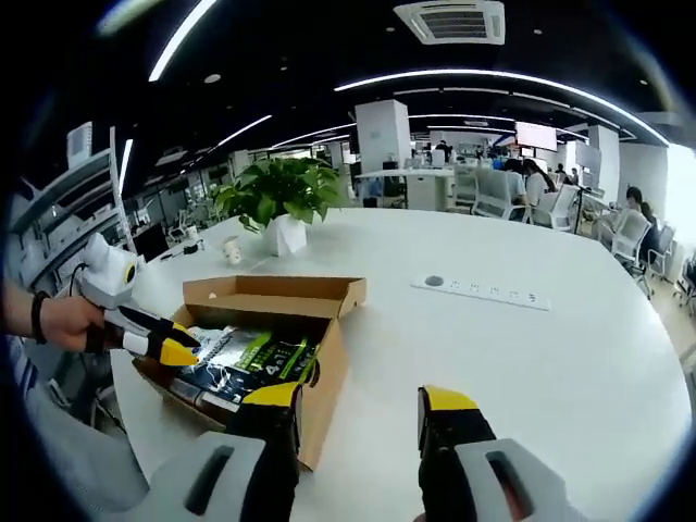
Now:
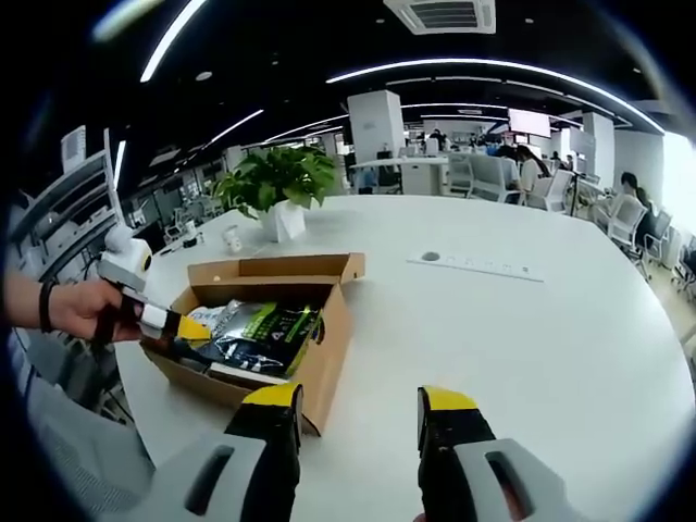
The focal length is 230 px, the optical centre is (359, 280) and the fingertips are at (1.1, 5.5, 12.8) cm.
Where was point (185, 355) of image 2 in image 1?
[177, 376]
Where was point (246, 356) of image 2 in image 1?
[239, 389]
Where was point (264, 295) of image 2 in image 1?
[260, 322]
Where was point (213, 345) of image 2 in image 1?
[205, 372]
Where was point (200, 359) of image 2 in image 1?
[192, 384]
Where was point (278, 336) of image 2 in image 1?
[272, 371]
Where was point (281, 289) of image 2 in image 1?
[277, 318]
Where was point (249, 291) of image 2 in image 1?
[244, 317]
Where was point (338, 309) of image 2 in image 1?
[335, 346]
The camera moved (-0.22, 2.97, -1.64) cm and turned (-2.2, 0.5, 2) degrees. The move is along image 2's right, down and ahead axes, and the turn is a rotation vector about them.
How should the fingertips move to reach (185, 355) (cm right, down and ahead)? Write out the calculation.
In image 1: (177, 376)
Lens distortion: too large to triangulate
Depth: about 22.3 cm
Right of the camera: about -22.4 cm
Down from the camera: about 9.6 cm
From the fingertips = (right, down, depth) - fingertips = (-22.4, 9.6, 22.3) - (1.1, 5.5, 12.8) = (-23.5, 4.1, 9.5) cm
If I closed now, would that point be between the fingertips? no
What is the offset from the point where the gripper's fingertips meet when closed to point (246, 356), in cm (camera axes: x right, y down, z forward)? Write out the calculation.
In image 1: (239, 389)
Lens distortion: too large to triangulate
Depth: about 21.7 cm
Right of the camera: about -12.1 cm
Down from the camera: about 8.1 cm
From the fingertips = (right, down, depth) - fingertips = (-12.1, 8.1, 21.7) - (1.1, 5.5, 12.8) = (-13.2, 2.6, 8.9) cm
If I closed now, would that point be between the fingertips? no
